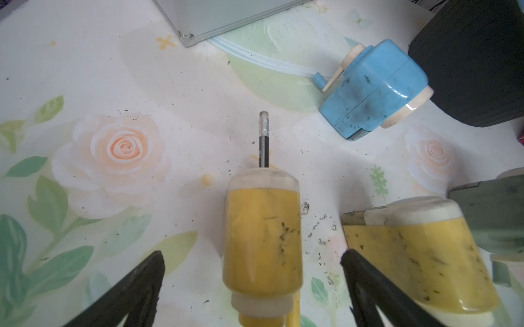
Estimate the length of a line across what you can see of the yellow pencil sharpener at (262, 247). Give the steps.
Physical span ≈ 4.2 cm
Edge pixels: (225, 247), (301, 247)
Span in pixels = 301 - 225 = 76 px
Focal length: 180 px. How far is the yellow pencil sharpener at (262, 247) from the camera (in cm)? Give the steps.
Depth = focal length × physical span / span in pixels = 180 × 4.2 / 76 = 9.9 cm
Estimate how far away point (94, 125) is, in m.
0.179
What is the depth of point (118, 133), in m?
0.181
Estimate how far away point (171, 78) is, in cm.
21.2
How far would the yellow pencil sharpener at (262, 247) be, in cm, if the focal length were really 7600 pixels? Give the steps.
Depth = focal length × physical span / span in pixels = 7600 × 4.2 / 76 = 420.0 cm
